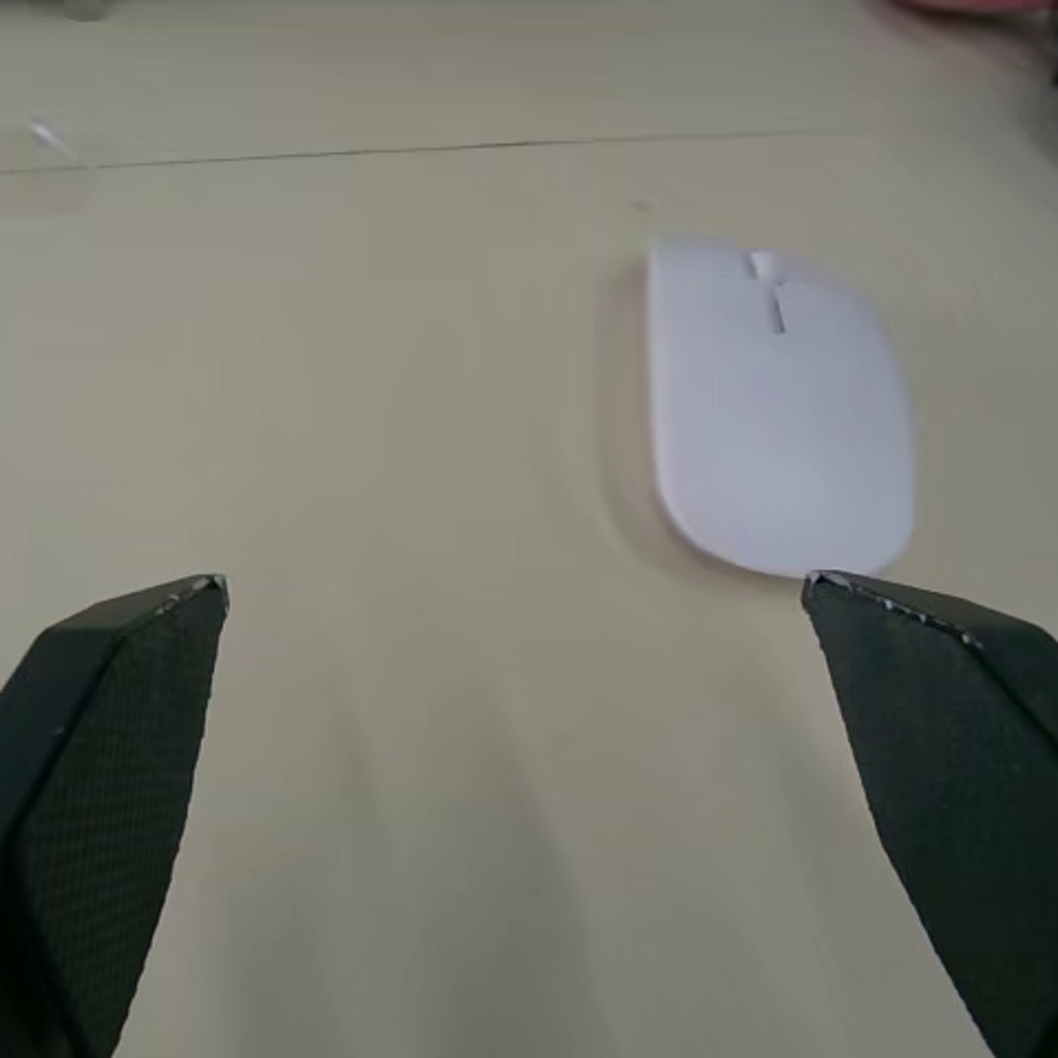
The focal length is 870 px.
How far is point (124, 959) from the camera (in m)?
0.07
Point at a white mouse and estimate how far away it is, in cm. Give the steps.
Location: (778, 403)
Edge pixels: (652, 407), (908, 407)
Apparent span = 908 - 652 = 256 px
Physical span ≈ 6.3 cm
Depth = focal length · physical span / apparent span = 870 · 6.3 / 256 = 21.4 cm
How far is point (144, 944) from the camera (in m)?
0.07
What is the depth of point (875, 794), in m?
0.09
